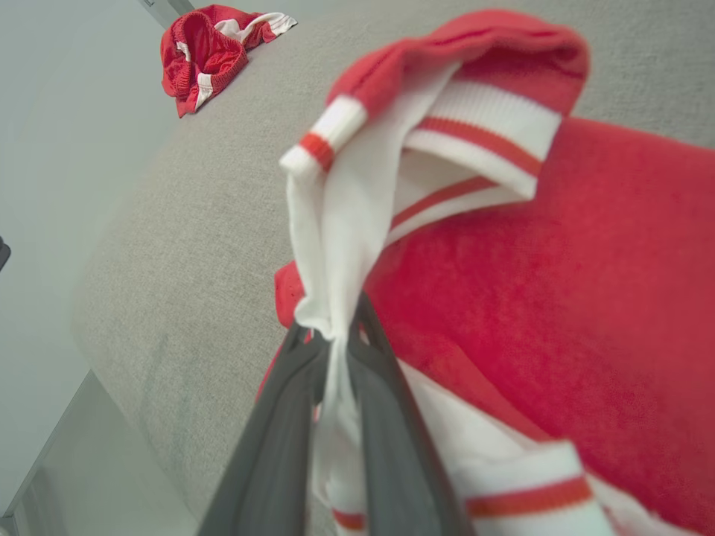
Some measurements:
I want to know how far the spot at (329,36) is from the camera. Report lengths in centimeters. Around 37.8 cm.
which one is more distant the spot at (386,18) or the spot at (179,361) The spot at (386,18) is the farther one.
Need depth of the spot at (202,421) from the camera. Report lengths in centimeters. Somewhere near 23.3 cm.
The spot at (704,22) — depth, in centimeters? Estimated at 18.4 cm.
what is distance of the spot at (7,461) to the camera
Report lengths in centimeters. Its depth is about 70.7 cm.
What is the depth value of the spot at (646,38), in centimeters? It's 19.4 cm away.
